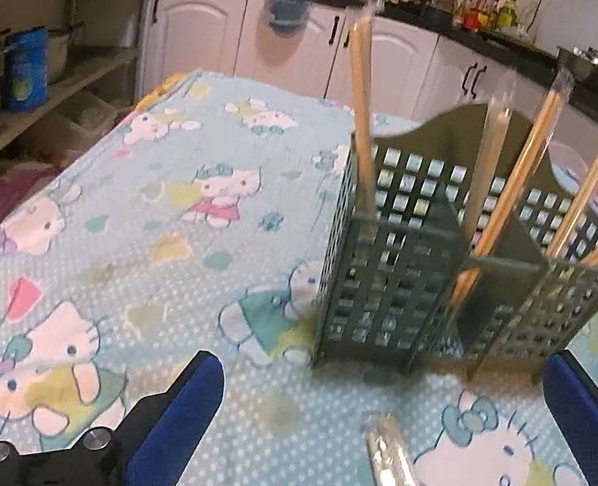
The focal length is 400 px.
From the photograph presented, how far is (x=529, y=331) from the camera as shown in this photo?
0.220m

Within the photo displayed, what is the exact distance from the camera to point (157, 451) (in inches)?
3.04

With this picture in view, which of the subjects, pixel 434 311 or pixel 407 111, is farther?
pixel 407 111

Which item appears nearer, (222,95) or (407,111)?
(222,95)

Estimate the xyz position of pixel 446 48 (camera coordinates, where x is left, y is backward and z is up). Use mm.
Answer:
(-565, -1412, 799)

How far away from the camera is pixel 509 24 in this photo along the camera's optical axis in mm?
1573

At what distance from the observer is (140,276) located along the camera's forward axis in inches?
10.77

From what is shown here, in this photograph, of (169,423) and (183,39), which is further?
(183,39)

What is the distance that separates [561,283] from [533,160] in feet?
0.257

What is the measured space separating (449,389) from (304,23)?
1570 millimetres

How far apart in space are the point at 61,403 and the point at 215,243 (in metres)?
0.174

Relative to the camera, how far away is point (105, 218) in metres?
0.318

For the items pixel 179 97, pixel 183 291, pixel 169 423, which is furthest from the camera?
pixel 179 97

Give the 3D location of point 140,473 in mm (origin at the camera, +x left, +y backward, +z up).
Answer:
(35, -68, -46)

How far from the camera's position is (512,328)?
0.719 feet

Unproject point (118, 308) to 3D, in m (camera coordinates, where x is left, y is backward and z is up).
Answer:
(0.122, -0.246, -0.042)

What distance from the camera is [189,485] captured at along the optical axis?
0.167 m

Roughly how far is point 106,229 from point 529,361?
341mm

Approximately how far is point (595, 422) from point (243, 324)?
8.52 inches

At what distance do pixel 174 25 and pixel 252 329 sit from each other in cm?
159.3

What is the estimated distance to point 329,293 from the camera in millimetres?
212

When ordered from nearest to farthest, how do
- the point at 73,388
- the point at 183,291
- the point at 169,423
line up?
the point at 169,423 < the point at 73,388 < the point at 183,291

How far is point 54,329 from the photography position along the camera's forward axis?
221 millimetres
